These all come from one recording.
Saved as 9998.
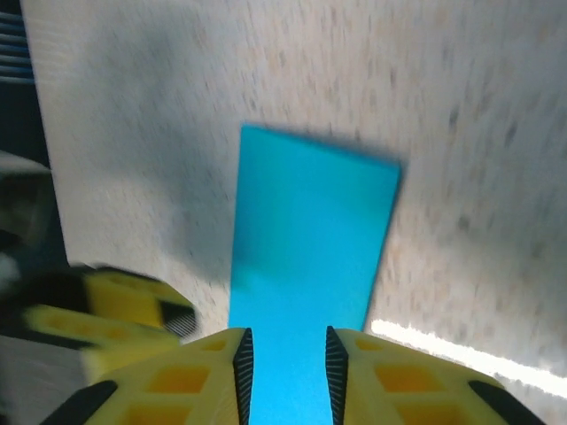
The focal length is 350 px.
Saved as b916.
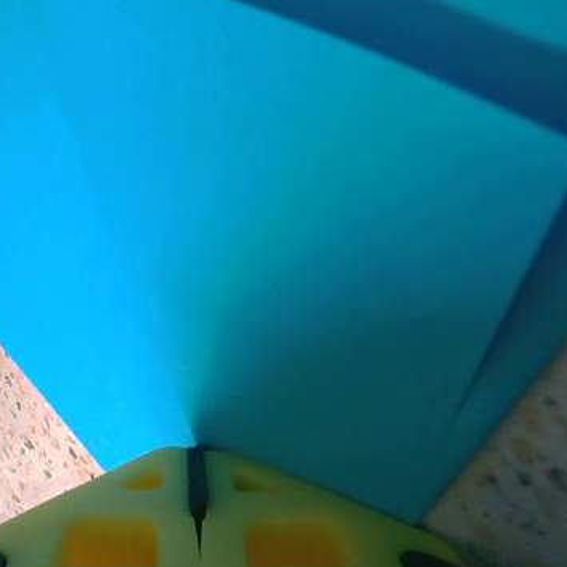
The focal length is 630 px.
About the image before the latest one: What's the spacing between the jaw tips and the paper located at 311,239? Roughly 69mm.
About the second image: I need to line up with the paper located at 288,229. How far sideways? Right: 9mm.
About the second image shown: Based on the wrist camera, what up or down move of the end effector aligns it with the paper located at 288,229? Up: 45mm.
